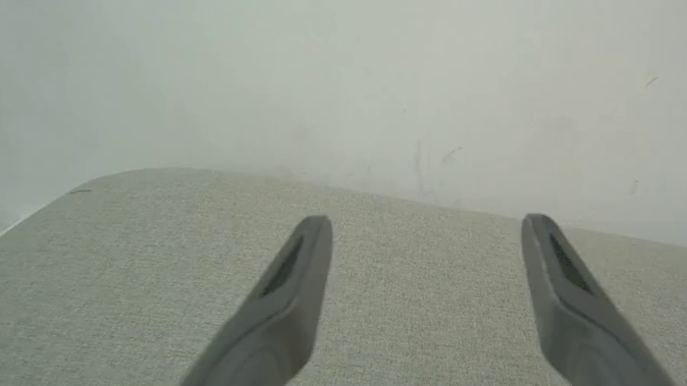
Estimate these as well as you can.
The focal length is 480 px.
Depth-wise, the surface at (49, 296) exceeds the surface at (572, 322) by 24.9 centimeters.
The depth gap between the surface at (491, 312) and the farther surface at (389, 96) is 25.4 centimeters.
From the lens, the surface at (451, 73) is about 52.0 centimeters away.
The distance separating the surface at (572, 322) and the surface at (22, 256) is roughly 38.6 centimeters.
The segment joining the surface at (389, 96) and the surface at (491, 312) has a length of 31.8 centimeters.
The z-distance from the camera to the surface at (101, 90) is 63.3 centimeters.
